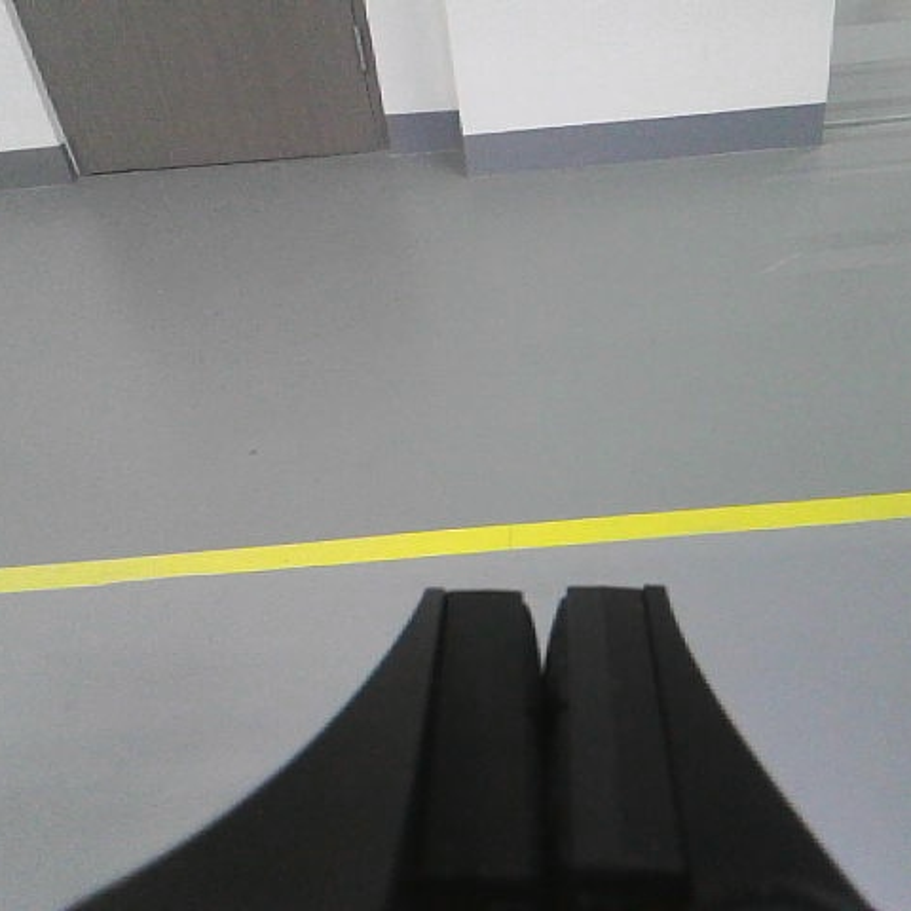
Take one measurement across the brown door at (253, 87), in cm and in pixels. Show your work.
Real size ≈ 98.1 cm
Edge pixels: (46, 87), (378, 87)
Apparent size = 378 − 46 = 332 px
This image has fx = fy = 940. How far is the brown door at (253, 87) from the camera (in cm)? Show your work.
Distance from the camera = focal length × real size / apparent size = 940 × 98.1 / 332 = 277.8 cm
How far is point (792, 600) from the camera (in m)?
1.276
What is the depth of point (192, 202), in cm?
272.2
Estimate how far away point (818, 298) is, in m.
1.926
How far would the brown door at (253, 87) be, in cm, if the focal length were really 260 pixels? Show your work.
Distance from the camera = focal length × real size / apparent size = 260 × 98.1 / 332 = 76.8 cm
